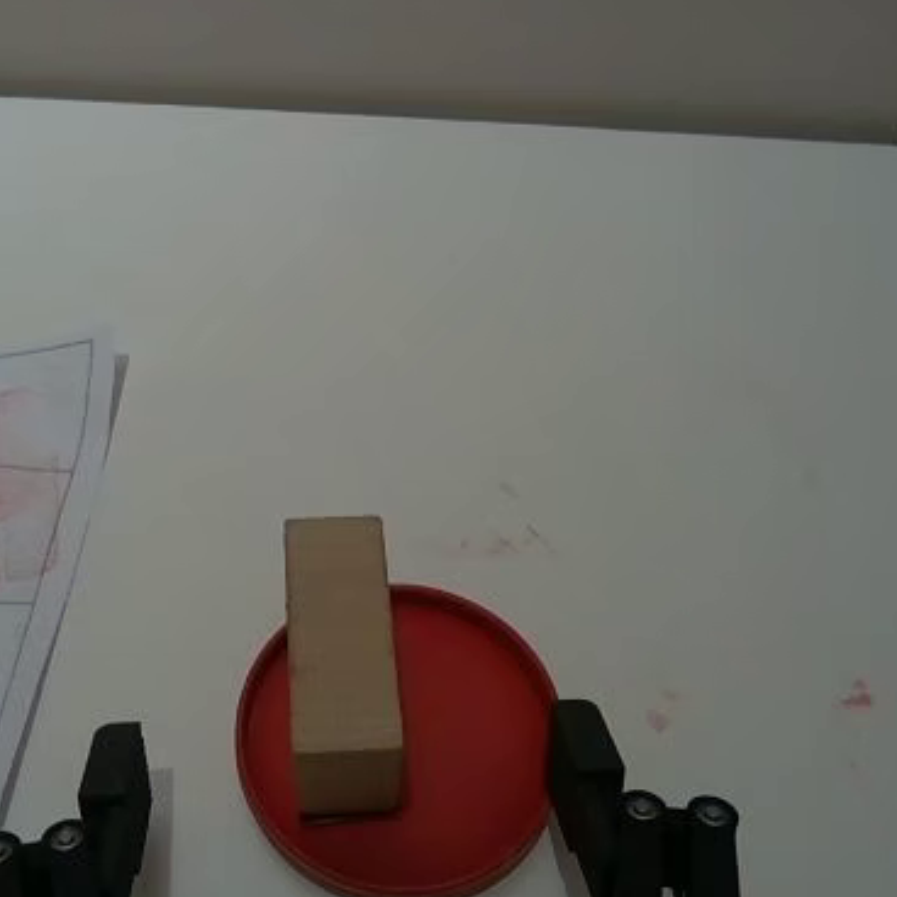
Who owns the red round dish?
I can't tell from the photo
Check the length of the wooden stamp at column 344, row 669. Measure in metres.
0.057
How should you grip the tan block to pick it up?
By its long sides, one finger on each
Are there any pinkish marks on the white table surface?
Yes, there are a few
Before I pick it up, is the wooden stamp at column 344, row 669 wider than 0.03 m? (Y/N)
N
